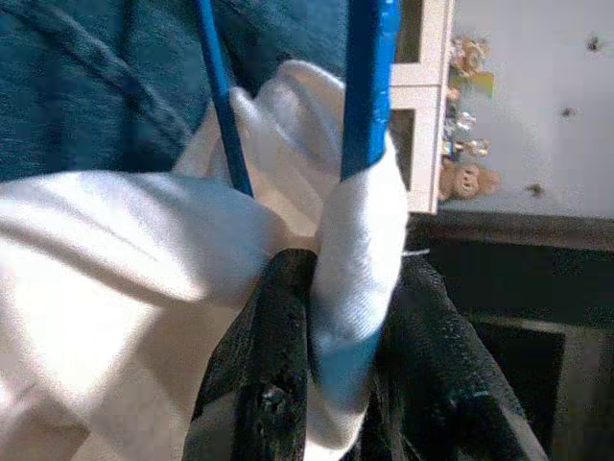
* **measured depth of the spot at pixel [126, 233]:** 8.8 centimetres
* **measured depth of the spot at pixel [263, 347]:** 6.0 centimetres
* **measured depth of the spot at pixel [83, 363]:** 8.5 centimetres
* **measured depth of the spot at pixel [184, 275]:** 9.0 centimetres
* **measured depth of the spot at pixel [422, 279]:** 6.9 centimetres
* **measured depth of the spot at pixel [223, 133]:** 12.0 centimetres
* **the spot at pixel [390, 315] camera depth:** 6.7 centimetres
